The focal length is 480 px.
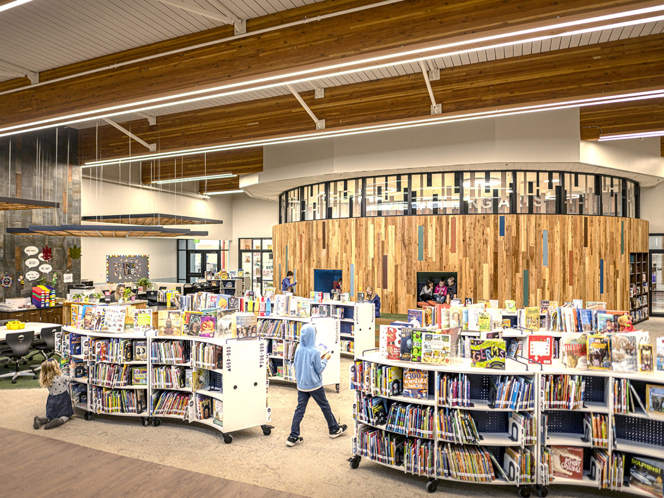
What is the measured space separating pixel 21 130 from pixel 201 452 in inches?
284

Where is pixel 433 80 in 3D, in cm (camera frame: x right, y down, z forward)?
(197, -327, 950)

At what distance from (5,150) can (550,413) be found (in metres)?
14.9

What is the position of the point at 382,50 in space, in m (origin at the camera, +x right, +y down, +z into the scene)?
(0.60, -2.40, 5.87)

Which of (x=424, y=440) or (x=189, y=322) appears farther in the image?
(x=189, y=322)

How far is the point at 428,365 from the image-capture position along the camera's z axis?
4958 mm

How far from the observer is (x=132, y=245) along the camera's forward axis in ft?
66.1

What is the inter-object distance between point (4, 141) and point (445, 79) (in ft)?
39.9

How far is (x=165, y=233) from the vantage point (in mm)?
13956

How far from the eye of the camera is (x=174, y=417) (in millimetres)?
6499

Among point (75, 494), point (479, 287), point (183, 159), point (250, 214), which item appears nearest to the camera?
point (75, 494)

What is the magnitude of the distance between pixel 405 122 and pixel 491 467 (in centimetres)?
603

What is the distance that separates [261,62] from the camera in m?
6.64

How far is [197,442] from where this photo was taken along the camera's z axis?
19.6ft

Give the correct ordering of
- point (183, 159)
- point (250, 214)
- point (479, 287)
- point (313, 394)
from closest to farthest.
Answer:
point (313, 394) < point (479, 287) < point (183, 159) < point (250, 214)

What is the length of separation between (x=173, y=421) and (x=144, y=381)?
717mm

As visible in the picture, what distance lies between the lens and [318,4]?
6493 mm

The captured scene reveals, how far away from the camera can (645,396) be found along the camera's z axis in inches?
187

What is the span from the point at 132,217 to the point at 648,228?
663 inches

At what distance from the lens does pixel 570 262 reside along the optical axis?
13.2m

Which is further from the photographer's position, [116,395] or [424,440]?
[116,395]

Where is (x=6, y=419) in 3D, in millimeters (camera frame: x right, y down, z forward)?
(-4664, 2448, 6547)
